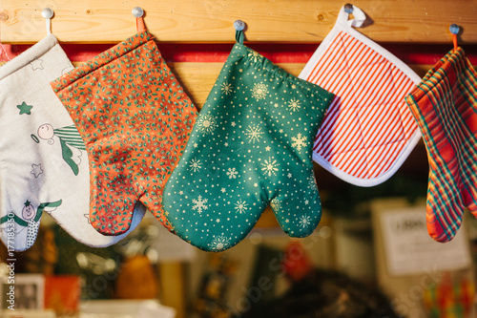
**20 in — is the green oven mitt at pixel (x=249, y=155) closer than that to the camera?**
no

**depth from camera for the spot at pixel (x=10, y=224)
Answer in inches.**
approx. 34.9 in

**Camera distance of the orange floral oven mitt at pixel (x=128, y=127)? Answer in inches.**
approx. 36.4 in

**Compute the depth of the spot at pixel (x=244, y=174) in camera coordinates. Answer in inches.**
approx. 35.9 in

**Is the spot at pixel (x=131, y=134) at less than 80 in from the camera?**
yes

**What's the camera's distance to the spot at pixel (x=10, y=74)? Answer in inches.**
approx. 36.3 in

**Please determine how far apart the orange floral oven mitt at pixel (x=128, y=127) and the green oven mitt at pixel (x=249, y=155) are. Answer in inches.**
approx. 6.4 in

